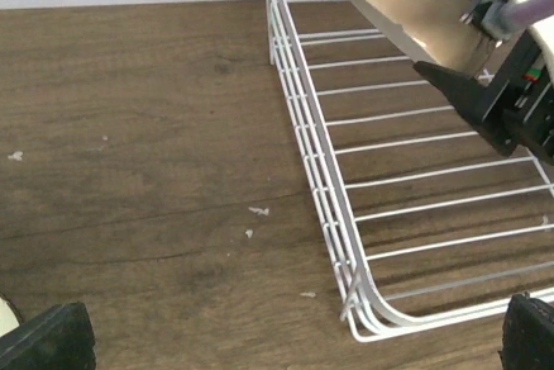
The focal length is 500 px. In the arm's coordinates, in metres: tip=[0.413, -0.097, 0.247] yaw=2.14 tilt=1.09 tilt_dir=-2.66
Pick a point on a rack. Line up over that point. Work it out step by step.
Rack: pixel (439, 227)
Where the gripper would land: below the image
Error right in the image ≈ 0.147 m
Error up in the image ≈ 0.153 m
Image right, in the arm's axes = (cos(yaw), sin(yaw)) = (cos(2.14), sin(2.14)) = (-0.539, 0.842)
Image up, in the arm's axes = (-sin(yaw), cos(yaw)) = (-0.842, -0.539)
Move = error right × image right + error up × image up = 0.147 × (-0.539, 0.842) + 0.153 × (-0.842, -0.539) = (-0.208, 0.041) m
Goal = tip + move = (0.413, -0.097) + (-0.208, 0.041) = (0.205, -0.056) m
Distance to move = √((-0.208)² + 0.041²) = 0.212 m
Lined up before moving (within 0.02 m)? 0.212 ≥ 0.02, so no
